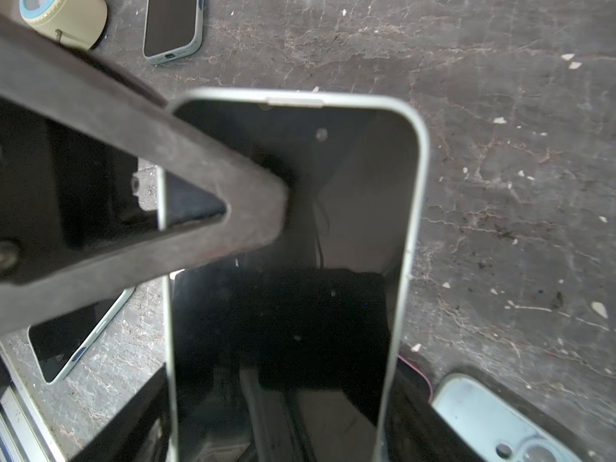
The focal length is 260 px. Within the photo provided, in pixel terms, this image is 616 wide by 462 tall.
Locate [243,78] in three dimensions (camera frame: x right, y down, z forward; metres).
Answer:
(-0.065, -0.141, 0.249)

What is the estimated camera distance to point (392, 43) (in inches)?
8.73

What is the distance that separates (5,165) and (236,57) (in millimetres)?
258

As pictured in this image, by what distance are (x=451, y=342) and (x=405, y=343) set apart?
0.028m

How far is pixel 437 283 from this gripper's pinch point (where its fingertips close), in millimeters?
141

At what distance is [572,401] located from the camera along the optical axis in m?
0.169

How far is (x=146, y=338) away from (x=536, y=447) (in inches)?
11.71

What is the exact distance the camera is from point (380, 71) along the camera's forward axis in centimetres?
22.1

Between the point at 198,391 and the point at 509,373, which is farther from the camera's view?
the point at 509,373

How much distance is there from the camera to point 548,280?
0.179 metres

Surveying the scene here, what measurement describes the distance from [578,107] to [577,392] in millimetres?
164

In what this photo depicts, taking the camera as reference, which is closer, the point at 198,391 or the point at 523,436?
the point at 198,391

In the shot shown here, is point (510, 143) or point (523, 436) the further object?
point (510, 143)

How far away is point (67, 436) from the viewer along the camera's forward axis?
0.781 feet

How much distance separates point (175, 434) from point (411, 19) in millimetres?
293

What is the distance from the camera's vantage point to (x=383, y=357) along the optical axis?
86 millimetres

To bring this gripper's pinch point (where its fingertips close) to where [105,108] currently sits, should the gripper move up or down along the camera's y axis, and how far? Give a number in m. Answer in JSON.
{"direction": "up", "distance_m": 0.074}

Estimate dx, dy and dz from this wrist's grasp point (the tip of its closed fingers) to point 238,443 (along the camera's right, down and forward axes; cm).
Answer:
(-1.2, 1.9, -0.5)

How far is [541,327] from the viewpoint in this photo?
0.177 m

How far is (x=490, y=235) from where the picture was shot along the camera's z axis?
0.620 feet

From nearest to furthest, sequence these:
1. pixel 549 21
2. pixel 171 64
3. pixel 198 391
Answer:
1. pixel 198 391
2. pixel 549 21
3. pixel 171 64

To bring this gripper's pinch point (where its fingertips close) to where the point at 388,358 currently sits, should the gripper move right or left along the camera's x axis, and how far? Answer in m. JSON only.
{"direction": "right", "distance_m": 0.038}

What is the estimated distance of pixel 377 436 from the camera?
91mm

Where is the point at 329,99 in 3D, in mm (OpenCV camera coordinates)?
(5, -33, 71)

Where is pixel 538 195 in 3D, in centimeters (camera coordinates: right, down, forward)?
(14.7, -2.2, 18.7)

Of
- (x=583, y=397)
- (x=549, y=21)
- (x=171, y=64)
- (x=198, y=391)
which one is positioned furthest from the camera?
(x=171, y=64)

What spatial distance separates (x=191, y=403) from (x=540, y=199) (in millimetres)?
226
